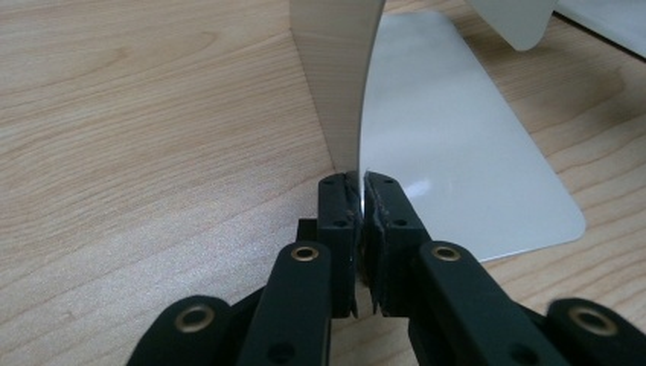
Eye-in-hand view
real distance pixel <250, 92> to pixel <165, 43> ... 5.4 cm
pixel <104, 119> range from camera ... 13.1 cm
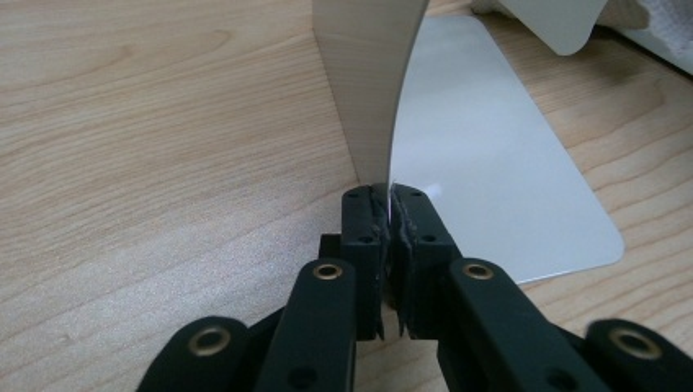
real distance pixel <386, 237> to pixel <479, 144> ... 7.4 cm
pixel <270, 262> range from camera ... 10.7 cm
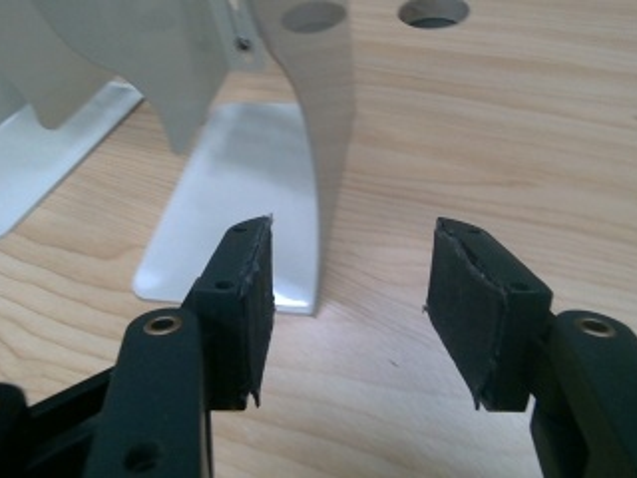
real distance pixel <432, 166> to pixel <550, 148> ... 5.9 cm
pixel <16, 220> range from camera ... 23.1 cm
